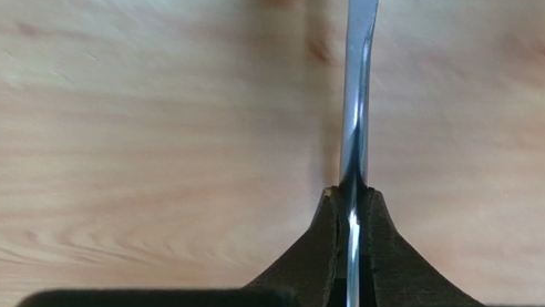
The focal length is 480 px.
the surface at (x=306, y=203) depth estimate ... 18.1 centimetres
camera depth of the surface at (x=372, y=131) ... 16.0 centimetres
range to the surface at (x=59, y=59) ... 14.1 centimetres
